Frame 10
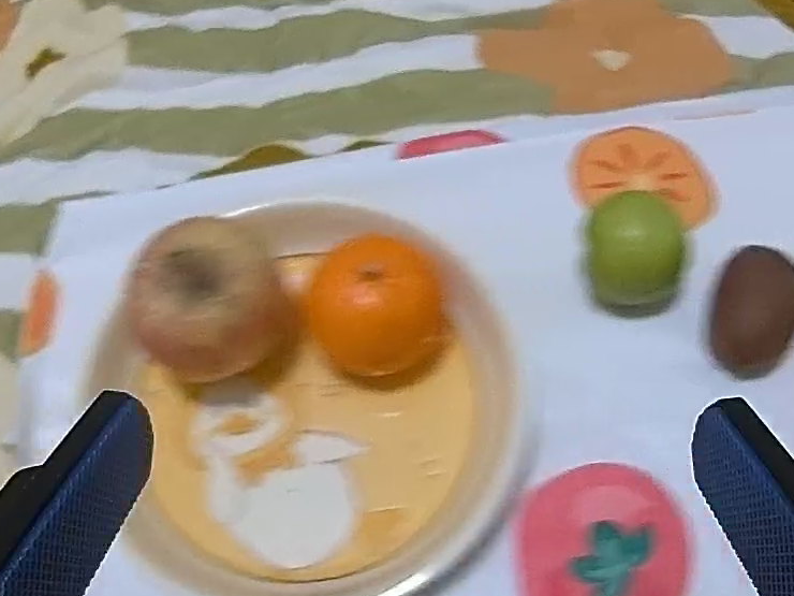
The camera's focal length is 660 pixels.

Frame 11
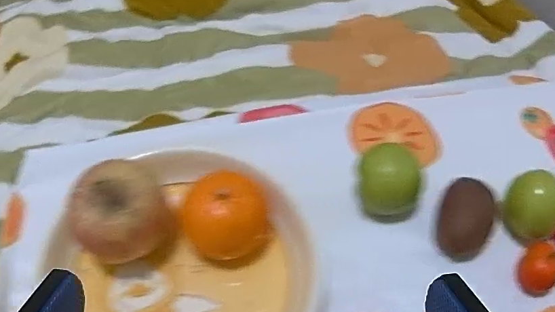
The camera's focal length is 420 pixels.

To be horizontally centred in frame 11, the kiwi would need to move left.
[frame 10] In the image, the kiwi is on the right.
